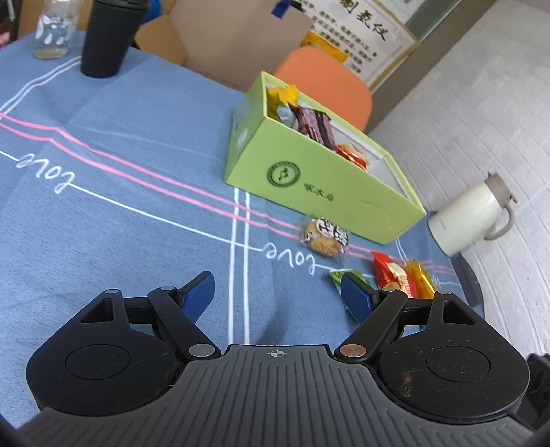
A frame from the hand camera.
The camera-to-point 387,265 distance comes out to 30.6cm.
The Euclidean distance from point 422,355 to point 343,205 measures 26.7cm.
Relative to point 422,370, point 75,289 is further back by 7.4cm.
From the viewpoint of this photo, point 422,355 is 5.4cm away.
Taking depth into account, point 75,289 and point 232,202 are 17.2cm apart.
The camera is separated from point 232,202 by 25.9cm.
